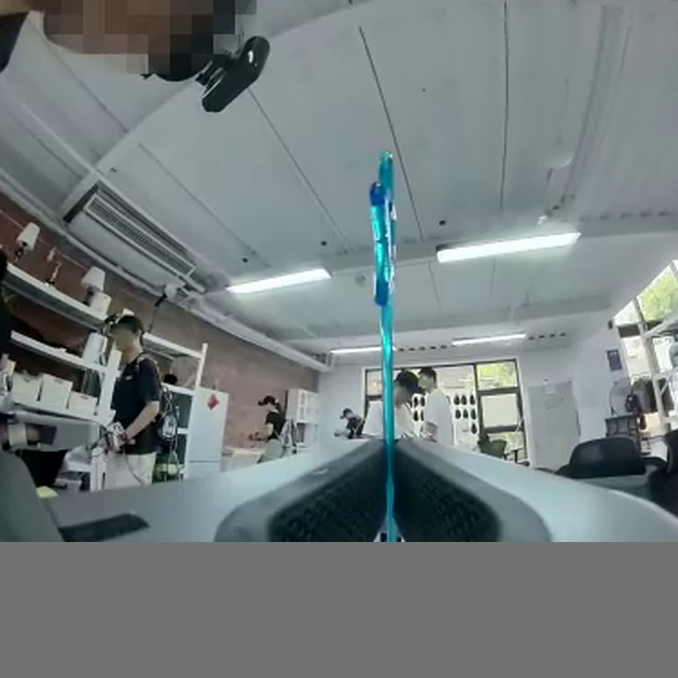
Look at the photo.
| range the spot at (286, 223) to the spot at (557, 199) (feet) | 8 |
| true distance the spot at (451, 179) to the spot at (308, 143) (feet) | 4 |
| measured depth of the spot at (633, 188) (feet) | 5 |
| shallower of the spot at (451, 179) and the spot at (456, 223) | spot at (451, 179) |
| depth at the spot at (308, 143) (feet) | 6 |
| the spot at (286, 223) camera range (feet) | 9 |
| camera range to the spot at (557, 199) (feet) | 6 |
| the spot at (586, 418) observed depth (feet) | 11 |
